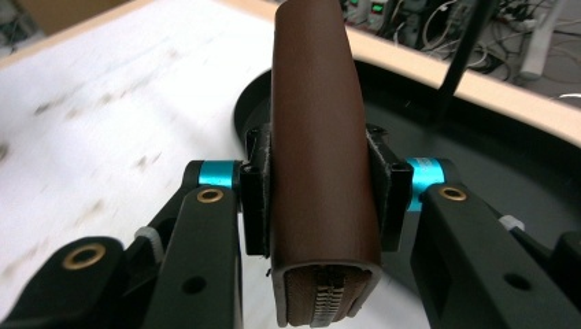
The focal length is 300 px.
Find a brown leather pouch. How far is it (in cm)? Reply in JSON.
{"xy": [325, 252], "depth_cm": 7.5}
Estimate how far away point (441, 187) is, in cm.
7.7
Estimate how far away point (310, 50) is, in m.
0.103
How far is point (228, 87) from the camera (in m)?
0.327
